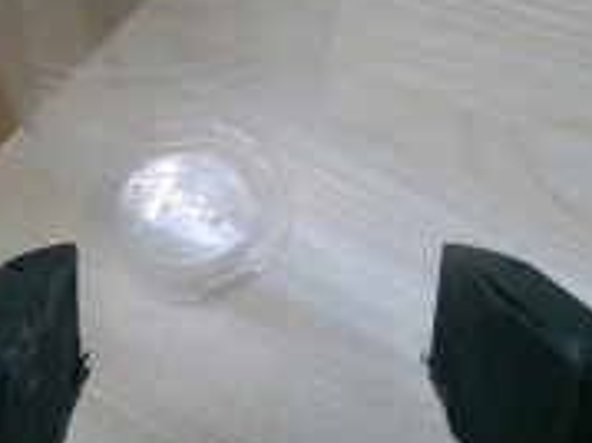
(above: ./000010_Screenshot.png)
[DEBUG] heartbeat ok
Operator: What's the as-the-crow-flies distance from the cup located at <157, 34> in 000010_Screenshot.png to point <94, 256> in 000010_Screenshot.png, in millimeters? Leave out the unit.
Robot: 89
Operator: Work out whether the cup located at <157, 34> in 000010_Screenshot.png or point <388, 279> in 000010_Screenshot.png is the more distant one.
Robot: point <388, 279> in 000010_Screenshot.png
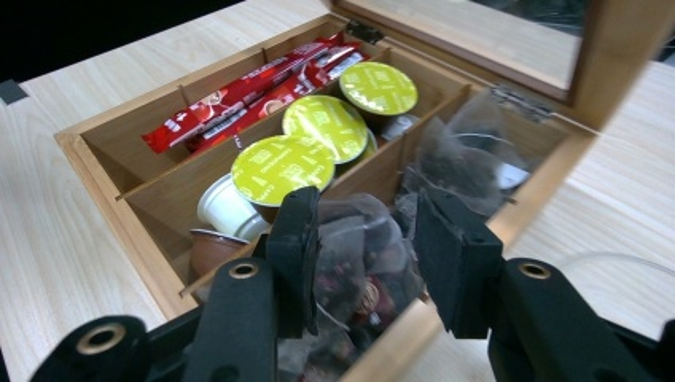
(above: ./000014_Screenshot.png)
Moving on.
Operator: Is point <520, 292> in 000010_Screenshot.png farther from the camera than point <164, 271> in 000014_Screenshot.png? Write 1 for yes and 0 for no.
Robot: 0
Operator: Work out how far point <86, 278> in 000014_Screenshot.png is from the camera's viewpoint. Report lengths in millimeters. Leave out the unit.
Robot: 229
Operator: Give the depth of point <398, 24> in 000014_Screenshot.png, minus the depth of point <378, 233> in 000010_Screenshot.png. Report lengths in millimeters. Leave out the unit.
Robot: 84
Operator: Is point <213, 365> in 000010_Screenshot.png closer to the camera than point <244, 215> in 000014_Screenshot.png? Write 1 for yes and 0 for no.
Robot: 1
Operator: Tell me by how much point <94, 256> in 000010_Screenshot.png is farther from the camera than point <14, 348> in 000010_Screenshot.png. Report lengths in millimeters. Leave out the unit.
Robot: 92
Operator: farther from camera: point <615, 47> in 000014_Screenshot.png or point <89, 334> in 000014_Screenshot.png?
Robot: point <615, 47> in 000014_Screenshot.png
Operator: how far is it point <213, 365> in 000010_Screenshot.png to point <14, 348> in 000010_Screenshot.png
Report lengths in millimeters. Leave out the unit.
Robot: 82
